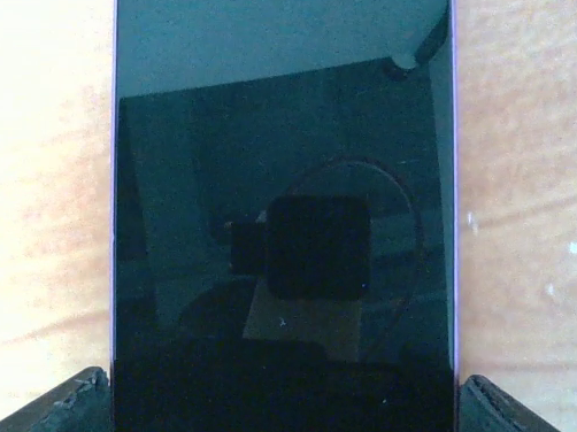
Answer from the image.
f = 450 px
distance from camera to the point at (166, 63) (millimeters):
97
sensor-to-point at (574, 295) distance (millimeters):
97
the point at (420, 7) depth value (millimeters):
95
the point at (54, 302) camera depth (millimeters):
109
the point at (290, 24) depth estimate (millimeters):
96
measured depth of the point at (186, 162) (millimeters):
94
